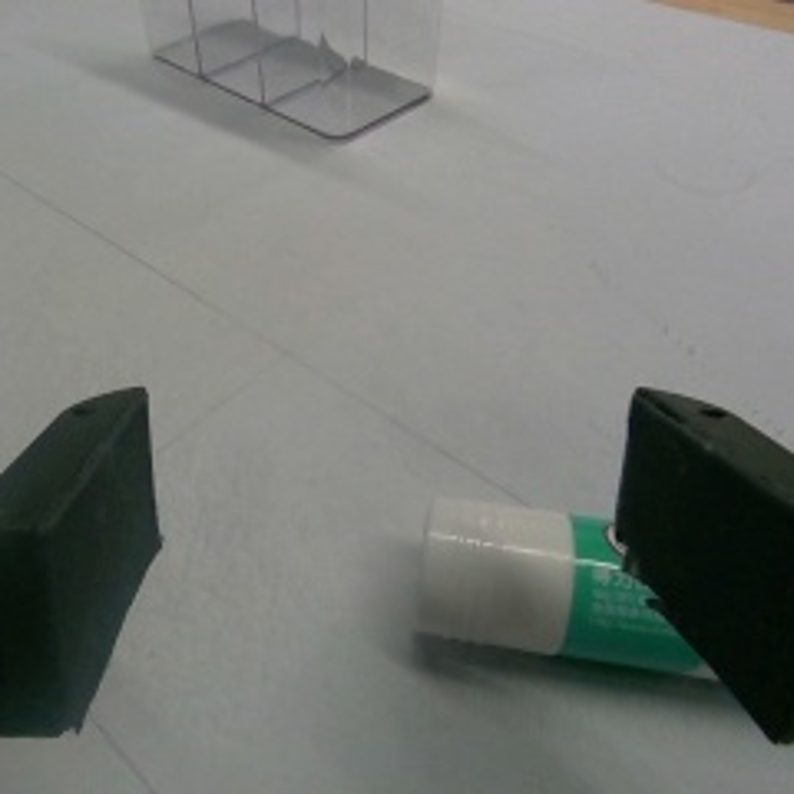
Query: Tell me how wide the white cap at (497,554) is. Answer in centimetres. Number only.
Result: 2.6
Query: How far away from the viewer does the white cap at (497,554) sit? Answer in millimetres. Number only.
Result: 132
